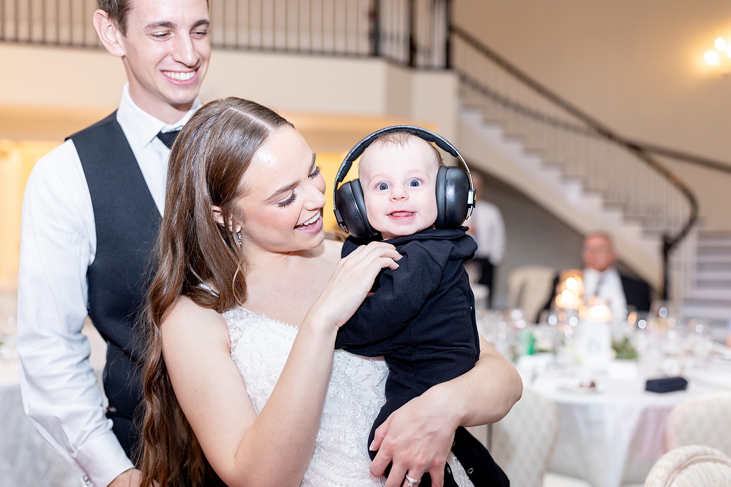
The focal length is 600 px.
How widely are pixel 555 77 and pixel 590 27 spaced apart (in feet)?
3.39

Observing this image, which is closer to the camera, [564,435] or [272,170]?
[272,170]

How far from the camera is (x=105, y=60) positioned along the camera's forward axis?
690 centimetres

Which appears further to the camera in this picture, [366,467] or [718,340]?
[718,340]

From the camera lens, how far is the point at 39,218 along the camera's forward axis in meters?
1.52

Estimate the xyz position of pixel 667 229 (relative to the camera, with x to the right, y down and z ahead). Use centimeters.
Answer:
(482, -22, 952)

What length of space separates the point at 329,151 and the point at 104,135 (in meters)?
7.61

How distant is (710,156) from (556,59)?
3374mm

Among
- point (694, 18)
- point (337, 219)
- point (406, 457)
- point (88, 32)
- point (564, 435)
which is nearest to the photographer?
point (406, 457)

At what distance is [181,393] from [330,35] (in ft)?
30.7

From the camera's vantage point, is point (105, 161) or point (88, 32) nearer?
point (105, 161)

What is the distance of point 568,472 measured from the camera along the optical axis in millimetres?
2852

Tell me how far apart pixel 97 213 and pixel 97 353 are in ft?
6.28

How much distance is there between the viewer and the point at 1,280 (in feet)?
24.8

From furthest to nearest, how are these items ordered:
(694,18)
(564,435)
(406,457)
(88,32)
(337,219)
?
(88,32), (694,18), (564,435), (337,219), (406,457)

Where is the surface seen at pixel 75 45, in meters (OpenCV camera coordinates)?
(-3.33, -2.27, 6.84)

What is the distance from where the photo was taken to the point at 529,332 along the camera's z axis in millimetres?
3416

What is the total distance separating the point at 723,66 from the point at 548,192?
169 inches

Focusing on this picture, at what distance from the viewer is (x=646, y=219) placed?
9.79m

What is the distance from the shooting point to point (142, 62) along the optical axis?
1.62 m

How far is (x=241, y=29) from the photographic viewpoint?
975 cm

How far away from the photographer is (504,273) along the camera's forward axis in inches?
458

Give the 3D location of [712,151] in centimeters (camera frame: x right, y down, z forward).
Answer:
(535, -142, 918)
